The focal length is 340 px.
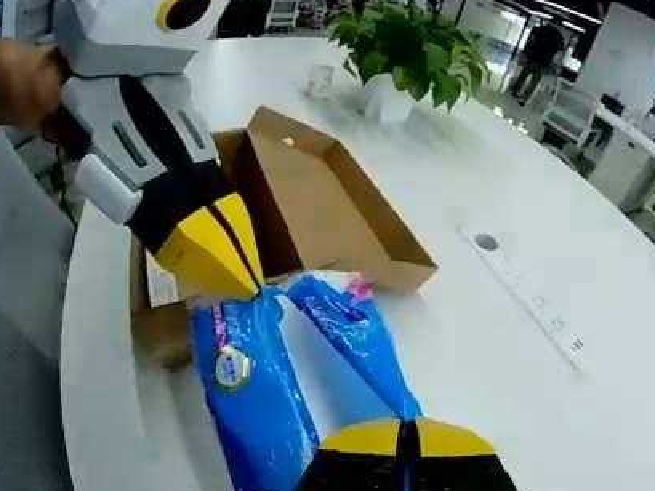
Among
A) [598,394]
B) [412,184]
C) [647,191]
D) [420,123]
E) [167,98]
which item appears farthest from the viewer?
[647,191]

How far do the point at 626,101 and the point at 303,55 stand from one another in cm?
506.5

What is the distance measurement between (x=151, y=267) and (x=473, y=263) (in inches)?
15.98

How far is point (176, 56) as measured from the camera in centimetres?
14.1

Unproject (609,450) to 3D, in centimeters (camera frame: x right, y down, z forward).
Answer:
(30.5, 24.0, 23.1)

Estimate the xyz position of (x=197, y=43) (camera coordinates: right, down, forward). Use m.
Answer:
(-0.072, -0.101, 0.143)

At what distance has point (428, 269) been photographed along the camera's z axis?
1.153 ft

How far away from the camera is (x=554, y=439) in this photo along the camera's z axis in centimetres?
25.4

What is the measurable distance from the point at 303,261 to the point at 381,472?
0.755 ft

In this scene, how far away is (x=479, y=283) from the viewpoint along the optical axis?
1.368 ft

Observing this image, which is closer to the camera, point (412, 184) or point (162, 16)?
point (162, 16)

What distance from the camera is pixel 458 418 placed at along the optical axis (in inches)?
10.98

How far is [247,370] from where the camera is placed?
0.432ft

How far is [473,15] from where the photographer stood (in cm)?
475.7

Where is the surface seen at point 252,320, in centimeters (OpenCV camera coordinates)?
(-3.4, 3.2, 14.5)

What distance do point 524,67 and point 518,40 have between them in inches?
27.26

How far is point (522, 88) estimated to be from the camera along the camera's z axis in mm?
3999

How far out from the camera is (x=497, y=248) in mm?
477

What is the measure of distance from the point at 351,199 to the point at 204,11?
15.04 inches

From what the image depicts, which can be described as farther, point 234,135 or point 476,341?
point 234,135

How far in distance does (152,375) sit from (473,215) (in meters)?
0.52

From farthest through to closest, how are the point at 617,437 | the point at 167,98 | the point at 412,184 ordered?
the point at 412,184 → the point at 617,437 → the point at 167,98
